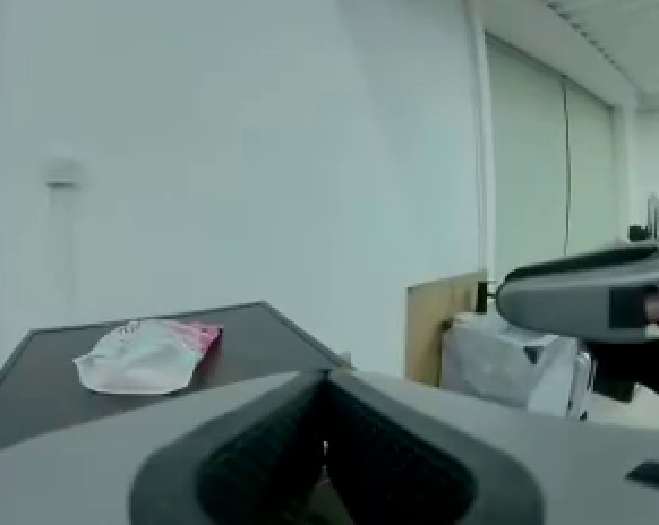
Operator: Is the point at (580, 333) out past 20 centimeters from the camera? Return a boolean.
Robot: false
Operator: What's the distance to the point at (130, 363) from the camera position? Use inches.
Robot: 18.1 inches
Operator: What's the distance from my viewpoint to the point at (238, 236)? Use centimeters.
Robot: 114.0 centimeters
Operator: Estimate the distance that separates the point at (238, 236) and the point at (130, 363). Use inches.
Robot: 28.5 inches
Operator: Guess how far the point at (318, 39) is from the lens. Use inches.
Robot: 45.7 inches
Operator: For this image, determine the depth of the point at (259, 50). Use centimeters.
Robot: 104.9 centimeters
